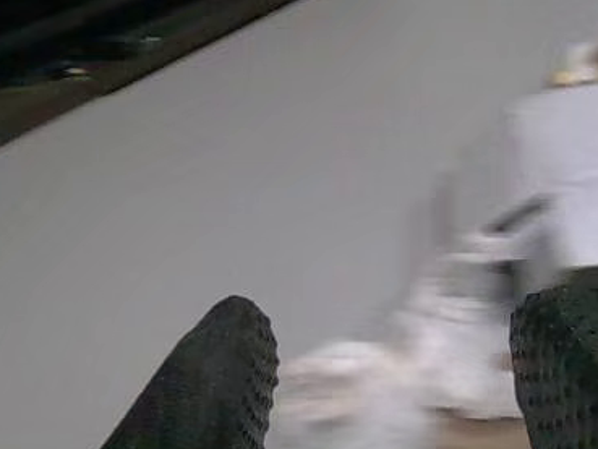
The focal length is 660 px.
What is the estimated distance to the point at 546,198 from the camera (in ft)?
0.860

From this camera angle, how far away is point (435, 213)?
361 millimetres

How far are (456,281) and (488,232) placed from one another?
35 mm

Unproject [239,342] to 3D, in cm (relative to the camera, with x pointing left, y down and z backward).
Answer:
(0.8, 1.5, -8.5)

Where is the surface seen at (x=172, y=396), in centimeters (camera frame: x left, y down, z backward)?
(1.4, 1.9, -7.1)

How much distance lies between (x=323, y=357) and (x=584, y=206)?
0.118 metres

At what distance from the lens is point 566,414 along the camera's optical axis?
77 millimetres

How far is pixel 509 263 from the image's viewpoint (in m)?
0.257

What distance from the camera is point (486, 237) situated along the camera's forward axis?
0.258 metres

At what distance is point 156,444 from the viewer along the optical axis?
6.4 cm

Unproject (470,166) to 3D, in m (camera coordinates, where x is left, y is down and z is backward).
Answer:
(-0.087, -0.030, -0.335)

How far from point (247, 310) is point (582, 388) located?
0.048 meters

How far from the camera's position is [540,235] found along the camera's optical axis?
9.91 inches

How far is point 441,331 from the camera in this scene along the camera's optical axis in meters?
0.252

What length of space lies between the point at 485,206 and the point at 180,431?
250mm

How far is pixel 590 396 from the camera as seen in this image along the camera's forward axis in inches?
2.81
